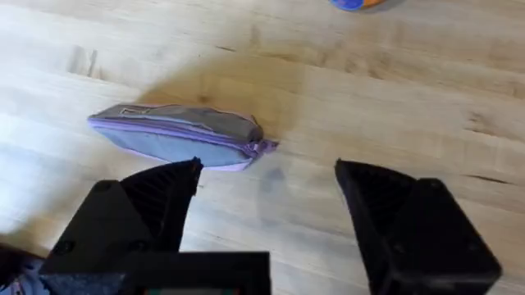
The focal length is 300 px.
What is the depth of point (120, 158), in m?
0.467
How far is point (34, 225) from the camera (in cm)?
47.3
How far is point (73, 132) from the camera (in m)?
0.483
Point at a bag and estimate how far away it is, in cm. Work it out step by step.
Position in the image: (177, 137)
Edges: (89, 118), (273, 149)
Apparent size = √((273 − 89)² + (149 − 118)²) = 187 px
Real size ≈ 24.4 cm
Distance from the camera = focal length × real size ÷ apparent size = 300 × 24.4 ÷ 187 = 39.1 cm
